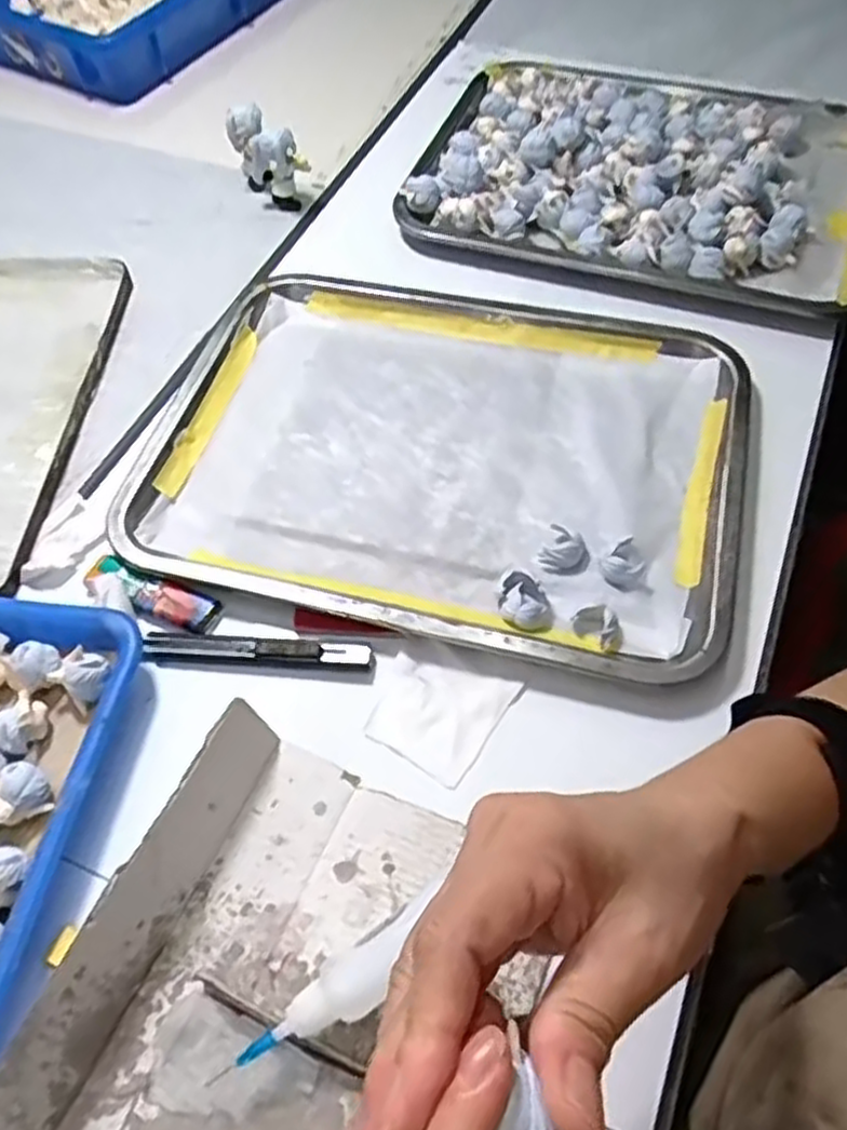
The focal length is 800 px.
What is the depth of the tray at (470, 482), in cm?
48.7
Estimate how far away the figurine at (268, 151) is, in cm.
63.1
